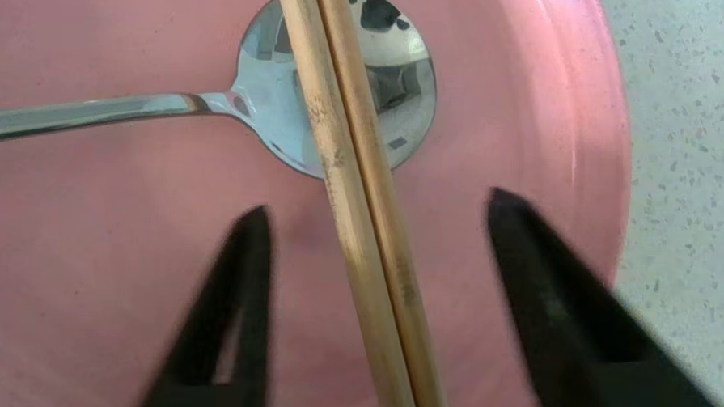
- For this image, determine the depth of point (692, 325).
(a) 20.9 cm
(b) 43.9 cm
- (a)
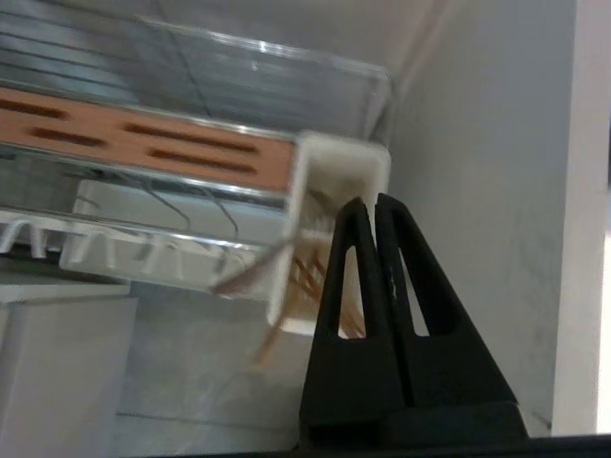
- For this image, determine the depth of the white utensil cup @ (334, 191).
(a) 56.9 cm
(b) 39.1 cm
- (b)
